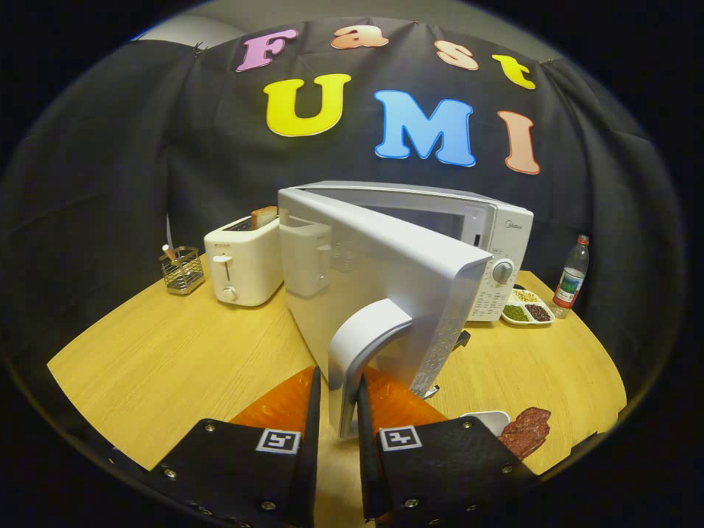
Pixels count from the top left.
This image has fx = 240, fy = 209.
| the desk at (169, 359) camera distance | 27.8 centimeters |
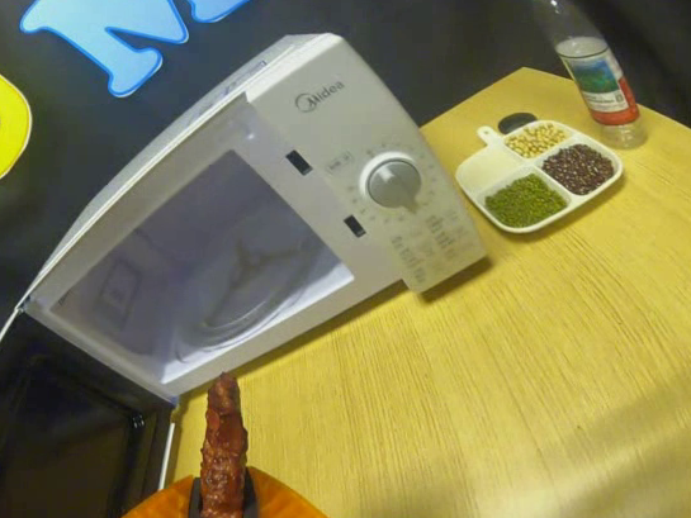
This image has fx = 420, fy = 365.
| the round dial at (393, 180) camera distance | 27.5 centimeters |
